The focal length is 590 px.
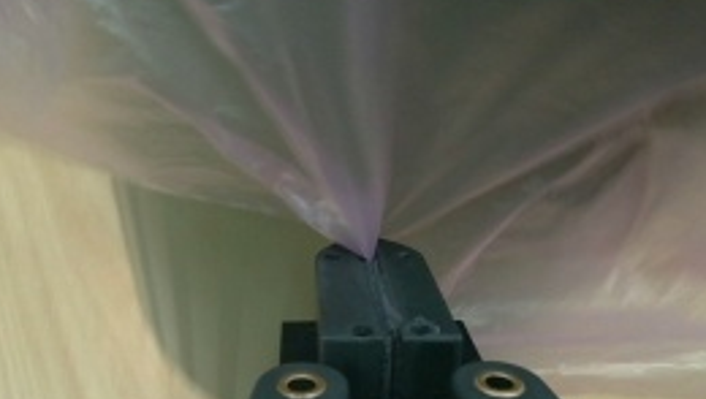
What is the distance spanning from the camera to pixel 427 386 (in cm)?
8.1

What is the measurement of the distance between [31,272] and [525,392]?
8.77 inches

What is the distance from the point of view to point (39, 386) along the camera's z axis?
0.201m

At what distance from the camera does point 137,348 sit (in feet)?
0.723

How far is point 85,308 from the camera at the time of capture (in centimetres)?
22.7

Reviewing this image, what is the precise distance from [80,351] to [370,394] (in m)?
0.173

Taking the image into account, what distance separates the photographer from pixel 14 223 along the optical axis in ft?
0.813

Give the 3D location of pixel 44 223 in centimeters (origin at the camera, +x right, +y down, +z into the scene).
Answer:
(-13.6, 1.1, 25.1)

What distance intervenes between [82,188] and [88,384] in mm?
101

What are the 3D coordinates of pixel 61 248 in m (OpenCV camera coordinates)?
(-0.125, 0.021, 0.244)

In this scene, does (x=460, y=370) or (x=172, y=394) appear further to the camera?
(x=172, y=394)

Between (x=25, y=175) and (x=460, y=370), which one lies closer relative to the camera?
(x=460, y=370)

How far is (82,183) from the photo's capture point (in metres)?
0.272

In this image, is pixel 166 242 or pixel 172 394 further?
pixel 166 242

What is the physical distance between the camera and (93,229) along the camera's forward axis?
0.835 ft

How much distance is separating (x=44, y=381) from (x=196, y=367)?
5.5 cm

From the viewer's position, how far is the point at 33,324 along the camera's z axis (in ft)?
0.713

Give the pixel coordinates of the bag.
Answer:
(555, 118)
